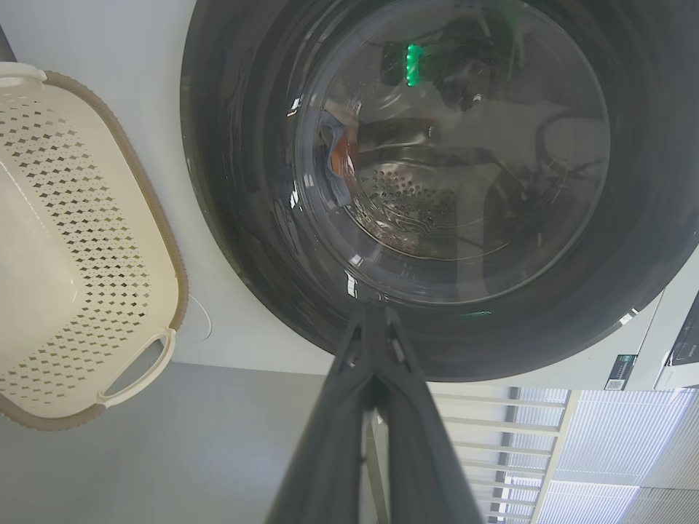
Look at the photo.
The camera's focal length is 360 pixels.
### Pick the nearer of the surface at (290, 276) and the surface at (179, 295).
surface at (290, 276)

### Pick the nearer of the surface at (562, 99) and the surface at (535, 329).
surface at (562, 99)

### Pick the nearer of the surface at (499, 352) and the surface at (667, 154).
surface at (667, 154)

### How much distance separates the camera from the surface at (501, 25) (centimeters)? Roughly is fine. Leave out the unit.
27

### Checking: how far is the surface at (179, 295) from the surface at (535, 329) (centimeters)? Roughly is fine. Leave out the unit.
42

